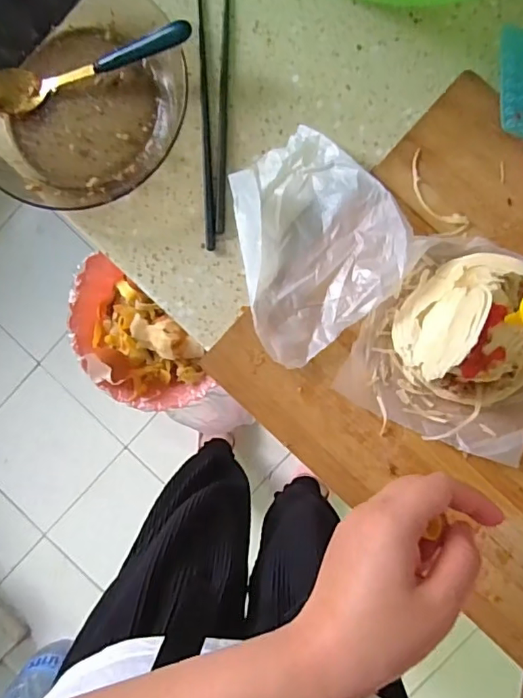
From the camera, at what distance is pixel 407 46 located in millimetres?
438

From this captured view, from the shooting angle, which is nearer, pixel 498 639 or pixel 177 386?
pixel 498 639

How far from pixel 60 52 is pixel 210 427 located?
0.383m

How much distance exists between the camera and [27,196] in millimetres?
415

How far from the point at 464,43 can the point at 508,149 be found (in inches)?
4.03

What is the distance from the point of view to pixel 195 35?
44.2cm

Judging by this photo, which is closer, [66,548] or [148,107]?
[148,107]

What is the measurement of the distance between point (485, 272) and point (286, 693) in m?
0.296

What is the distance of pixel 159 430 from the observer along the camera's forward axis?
50.14 inches

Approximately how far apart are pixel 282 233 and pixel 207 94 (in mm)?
138

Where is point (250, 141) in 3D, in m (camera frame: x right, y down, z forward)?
(-0.010, -0.176, 0.443)

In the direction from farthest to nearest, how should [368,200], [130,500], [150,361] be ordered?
1. [130,500]
2. [150,361]
3. [368,200]

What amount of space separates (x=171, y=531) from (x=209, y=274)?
0.399m

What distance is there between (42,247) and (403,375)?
3.643ft

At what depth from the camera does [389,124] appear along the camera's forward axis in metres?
0.440

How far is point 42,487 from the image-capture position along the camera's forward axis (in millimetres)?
1300

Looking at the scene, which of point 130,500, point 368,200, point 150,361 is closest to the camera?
point 368,200

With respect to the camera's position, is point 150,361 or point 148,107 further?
point 150,361

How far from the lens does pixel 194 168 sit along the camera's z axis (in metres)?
0.442

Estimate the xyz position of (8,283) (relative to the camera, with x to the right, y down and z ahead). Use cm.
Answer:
(-62.9, -16.2, 129.1)

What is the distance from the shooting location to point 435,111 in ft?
1.375

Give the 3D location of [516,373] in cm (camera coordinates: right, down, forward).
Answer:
(19.2, 1.8, 39.9)

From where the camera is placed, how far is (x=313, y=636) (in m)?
0.266
